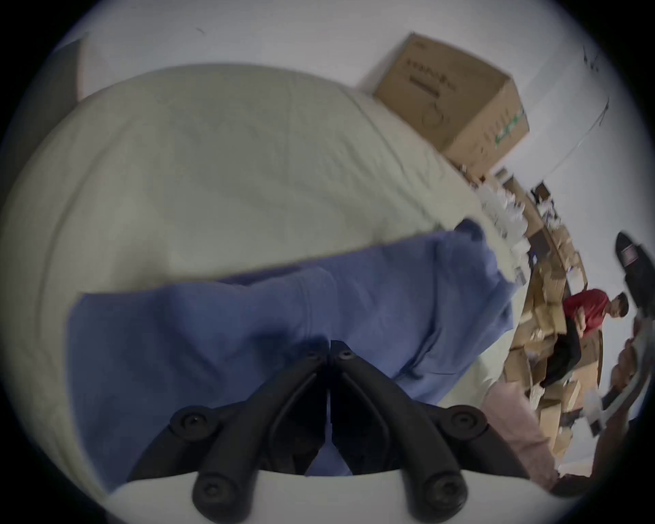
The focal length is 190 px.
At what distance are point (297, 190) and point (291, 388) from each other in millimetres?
166

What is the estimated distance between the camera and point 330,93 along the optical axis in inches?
18.15

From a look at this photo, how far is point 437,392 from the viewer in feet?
0.42

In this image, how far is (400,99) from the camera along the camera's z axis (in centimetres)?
67.5

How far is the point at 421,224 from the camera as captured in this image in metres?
0.24

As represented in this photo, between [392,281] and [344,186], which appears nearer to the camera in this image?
[392,281]

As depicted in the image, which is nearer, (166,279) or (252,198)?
(166,279)

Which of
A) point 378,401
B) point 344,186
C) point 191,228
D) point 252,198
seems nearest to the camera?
point 378,401

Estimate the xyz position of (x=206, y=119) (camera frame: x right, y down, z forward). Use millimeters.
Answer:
(-169, -200, 185)

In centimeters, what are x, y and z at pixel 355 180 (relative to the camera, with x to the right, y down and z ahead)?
(3.5, -10.3, 22.6)

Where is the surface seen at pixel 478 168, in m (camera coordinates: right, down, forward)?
(0.793, -0.495, 0.736)

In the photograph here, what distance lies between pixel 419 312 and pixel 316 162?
0.20 metres

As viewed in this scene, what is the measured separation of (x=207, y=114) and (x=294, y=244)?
0.26 m

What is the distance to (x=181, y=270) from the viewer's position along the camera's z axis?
10.4cm

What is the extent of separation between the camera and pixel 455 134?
0.53 m

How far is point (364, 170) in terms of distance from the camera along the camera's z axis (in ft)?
0.82

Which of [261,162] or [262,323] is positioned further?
[261,162]

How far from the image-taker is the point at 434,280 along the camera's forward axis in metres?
0.18

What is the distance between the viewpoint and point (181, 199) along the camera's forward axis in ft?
0.41

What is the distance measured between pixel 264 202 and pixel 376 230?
11.3cm

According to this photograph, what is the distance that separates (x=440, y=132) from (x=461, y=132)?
0.10 m

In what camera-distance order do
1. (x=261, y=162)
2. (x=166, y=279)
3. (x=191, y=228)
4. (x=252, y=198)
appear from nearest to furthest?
(x=166, y=279)
(x=191, y=228)
(x=252, y=198)
(x=261, y=162)

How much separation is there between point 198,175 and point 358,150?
23.7 cm
